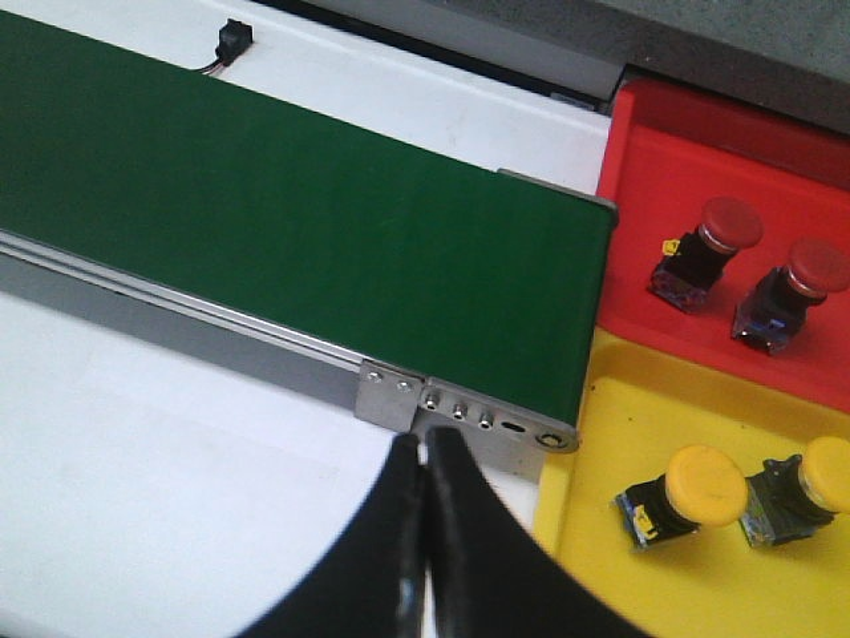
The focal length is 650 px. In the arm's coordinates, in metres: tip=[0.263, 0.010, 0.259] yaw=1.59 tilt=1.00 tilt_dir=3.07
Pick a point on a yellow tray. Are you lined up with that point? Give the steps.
Yellow tray: at (704, 584)
Spot straight below the gripper: below the picture
Offset right in the picture ≈ 0.174 m
Offset up in the picture ≈ 0.043 m
Picture right, in the arm's axes = (cos(yaw), sin(yaw)) = (cos(1.59), sin(1.59)) = (-0.019, 1.000)
Picture up, in the arm's axes = (-sin(yaw), cos(yaw)) = (-1.000, -0.019)
Move = offset right · picture right + offset up · picture up = 0.174 · (-0.019, 1.000) + 0.043 · (-1.000, -0.019) = (-0.046, 0.173) m
New position = tip + move = (0.263, 0.010) + (-0.046, 0.173) = (0.217, 0.183) m
Distance to move = √((-0.046)² + 0.173²) = 0.179 m
Lined up (within 0.02 m)? 0.179 ≥ 0.02, so no
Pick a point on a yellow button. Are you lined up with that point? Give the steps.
Yellow button: at (707, 485)
Spot straight below the gripper: below the picture
Offset right in the picture ≈ 0.145 m
Offset up in the picture ≈ 0.065 m
Picture right, in the arm's axes = (cos(yaw), sin(yaw)) = (cos(1.59), sin(1.59)) = (-0.019, 1.000)
Picture up, in the arm's axes = (-sin(yaw), cos(yaw)) = (-1.000, -0.019)
Move = offset right · picture right + offset up · picture up = 0.145 · (-0.019, 1.000) + 0.065 · (-1.000, -0.019) = (-0.068, 0.144) m
New position = tip + move = (0.263, 0.010) + (-0.068, 0.144) = (0.195, 0.154) m
Distance to move = √((-0.068)² + 0.144²) = 0.159 m
Lined up (within 0.02 m)? 0.159 ≥ 0.02, so no
